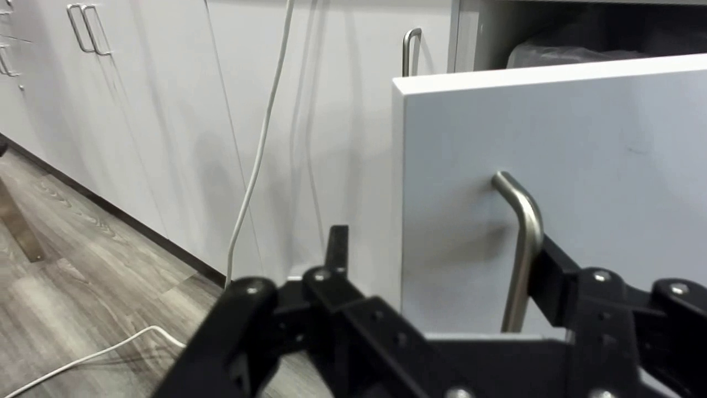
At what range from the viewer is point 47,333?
3.875 feet

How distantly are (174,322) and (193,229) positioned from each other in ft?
0.93

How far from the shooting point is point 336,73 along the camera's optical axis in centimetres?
56.2

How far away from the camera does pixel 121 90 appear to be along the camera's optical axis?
1.06 m

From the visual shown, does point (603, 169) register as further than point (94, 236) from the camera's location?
No

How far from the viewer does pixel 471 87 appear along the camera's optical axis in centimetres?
13.2

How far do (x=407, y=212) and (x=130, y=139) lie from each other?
1.23 metres

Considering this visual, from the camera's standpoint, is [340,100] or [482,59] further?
[340,100]

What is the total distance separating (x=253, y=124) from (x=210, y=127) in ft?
0.51

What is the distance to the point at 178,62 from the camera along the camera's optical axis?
82.2cm

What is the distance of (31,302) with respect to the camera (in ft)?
4.22

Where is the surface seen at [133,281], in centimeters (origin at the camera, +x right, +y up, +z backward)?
(-74.0, -27.0, -134.4)

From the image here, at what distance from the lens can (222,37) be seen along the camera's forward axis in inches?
27.49

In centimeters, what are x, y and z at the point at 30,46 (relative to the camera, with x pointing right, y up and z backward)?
(-109.9, 51.9, -136.5)

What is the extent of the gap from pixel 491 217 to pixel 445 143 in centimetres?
3.7

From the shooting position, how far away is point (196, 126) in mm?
892

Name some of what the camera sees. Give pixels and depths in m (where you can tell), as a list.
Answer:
- white cable [265, 126]
- clear plastic liner [569, 55]
- closed cabinet fronts [353, 126]: 0.586 m
